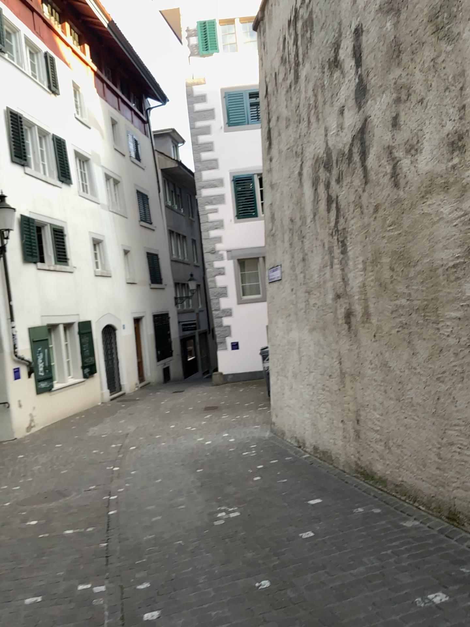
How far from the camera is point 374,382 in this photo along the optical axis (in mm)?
4898

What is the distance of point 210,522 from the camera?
4613 millimetres

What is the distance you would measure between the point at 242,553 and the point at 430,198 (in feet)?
9.36

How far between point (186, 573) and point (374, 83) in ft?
13.3

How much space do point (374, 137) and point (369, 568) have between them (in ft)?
10.8

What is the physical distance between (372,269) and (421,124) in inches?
55.0

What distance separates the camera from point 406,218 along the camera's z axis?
158 inches

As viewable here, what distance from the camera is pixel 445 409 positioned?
370 cm

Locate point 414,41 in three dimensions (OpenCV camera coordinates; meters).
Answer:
(1.30, -1.92, 3.81)

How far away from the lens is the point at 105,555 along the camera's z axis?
4.13 metres

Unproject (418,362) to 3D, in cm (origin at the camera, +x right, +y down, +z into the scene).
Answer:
(142, 43, 404)

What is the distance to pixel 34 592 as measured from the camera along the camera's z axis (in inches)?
140

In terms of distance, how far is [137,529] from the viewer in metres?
4.68

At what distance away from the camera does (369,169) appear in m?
4.58

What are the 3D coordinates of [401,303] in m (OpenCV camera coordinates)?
(1.35, -0.02, 4.24)

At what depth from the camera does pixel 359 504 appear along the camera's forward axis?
4.43 m

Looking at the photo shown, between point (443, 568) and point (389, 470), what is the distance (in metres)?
1.56
